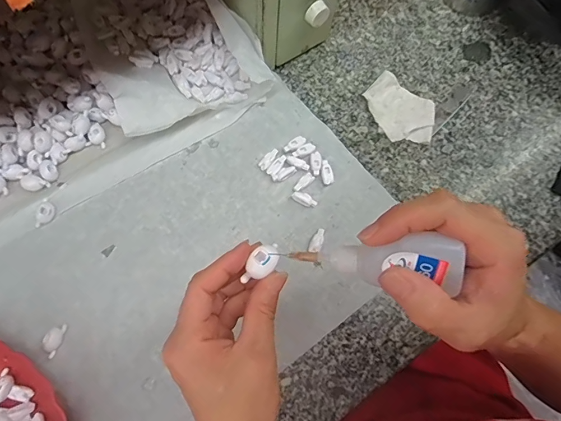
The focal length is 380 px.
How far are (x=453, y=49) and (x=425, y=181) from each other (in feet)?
0.656

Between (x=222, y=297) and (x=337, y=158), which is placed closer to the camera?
(x=222, y=297)

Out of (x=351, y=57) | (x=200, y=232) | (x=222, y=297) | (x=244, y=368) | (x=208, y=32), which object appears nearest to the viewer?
(x=244, y=368)

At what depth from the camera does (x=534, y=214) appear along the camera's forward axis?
1.491 ft

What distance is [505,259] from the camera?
198 millimetres

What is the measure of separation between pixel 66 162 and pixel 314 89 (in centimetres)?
31.8

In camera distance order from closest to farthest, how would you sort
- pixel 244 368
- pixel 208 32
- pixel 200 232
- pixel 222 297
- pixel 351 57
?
1. pixel 244 368
2. pixel 222 297
3. pixel 200 232
4. pixel 208 32
5. pixel 351 57

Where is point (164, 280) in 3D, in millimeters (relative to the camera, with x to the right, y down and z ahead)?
(-126, 76, 403)

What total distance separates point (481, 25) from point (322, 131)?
27.6cm

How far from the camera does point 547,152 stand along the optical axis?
48.2cm

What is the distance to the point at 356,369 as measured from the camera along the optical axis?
388 mm

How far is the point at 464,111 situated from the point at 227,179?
30.7 cm

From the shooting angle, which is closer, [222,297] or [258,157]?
[222,297]

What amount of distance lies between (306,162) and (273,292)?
0.788 feet

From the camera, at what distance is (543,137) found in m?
0.491

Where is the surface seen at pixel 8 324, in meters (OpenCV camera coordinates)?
(-0.289, 0.121, 0.378)

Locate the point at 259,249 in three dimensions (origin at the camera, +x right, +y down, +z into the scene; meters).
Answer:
(-0.014, 0.026, 0.249)

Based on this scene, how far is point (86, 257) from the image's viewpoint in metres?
0.405

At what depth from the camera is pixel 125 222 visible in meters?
0.420

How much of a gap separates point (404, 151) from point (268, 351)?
0.331 metres

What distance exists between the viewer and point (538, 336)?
25.0 centimetres

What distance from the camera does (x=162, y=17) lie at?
479mm

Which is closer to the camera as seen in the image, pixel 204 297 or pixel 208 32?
pixel 204 297
